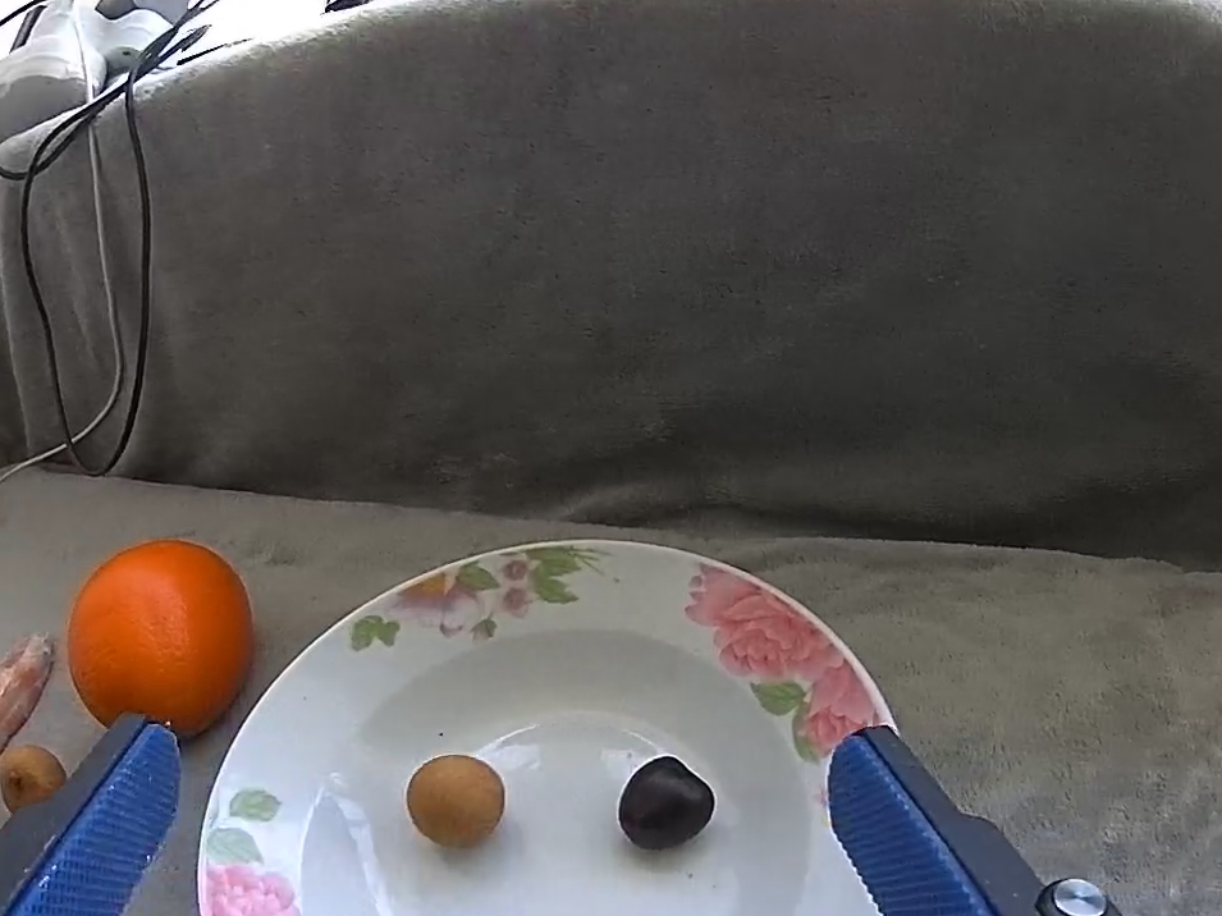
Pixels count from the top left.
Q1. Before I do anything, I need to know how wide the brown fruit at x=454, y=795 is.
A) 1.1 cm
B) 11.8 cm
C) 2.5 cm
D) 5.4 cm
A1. C)

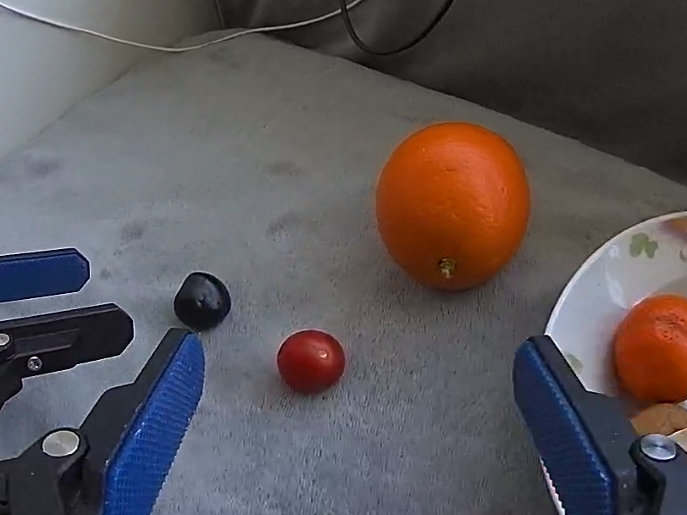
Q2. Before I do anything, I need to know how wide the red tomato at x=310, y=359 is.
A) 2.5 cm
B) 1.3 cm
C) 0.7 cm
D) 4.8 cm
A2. A)

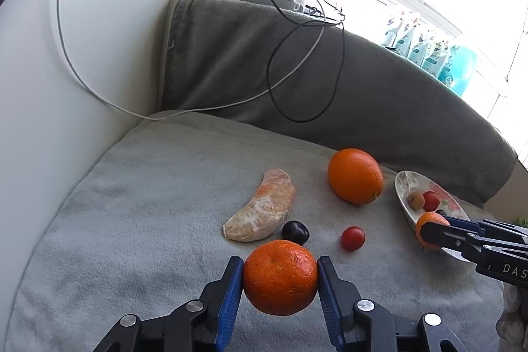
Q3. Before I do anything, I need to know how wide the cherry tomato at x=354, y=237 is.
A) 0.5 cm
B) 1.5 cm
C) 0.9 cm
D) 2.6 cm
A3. D)

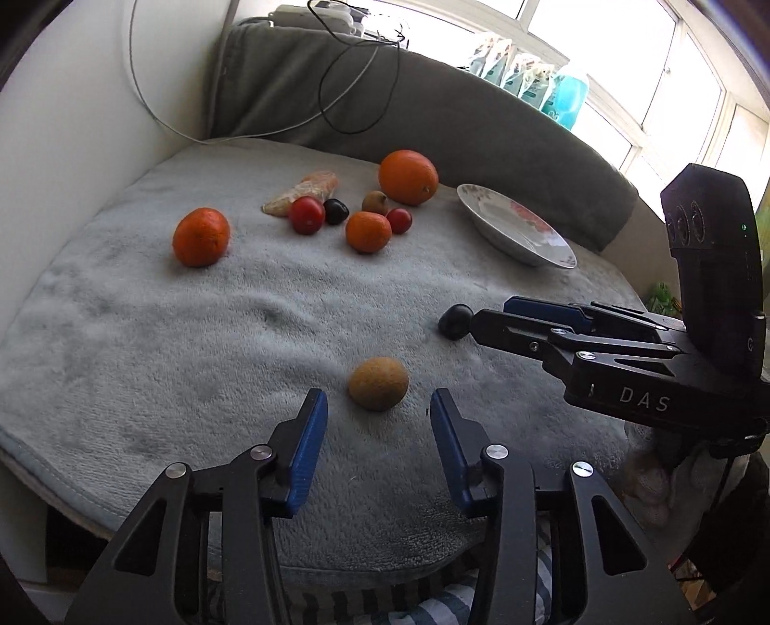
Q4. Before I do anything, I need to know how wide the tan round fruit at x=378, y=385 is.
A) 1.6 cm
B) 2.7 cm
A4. B)

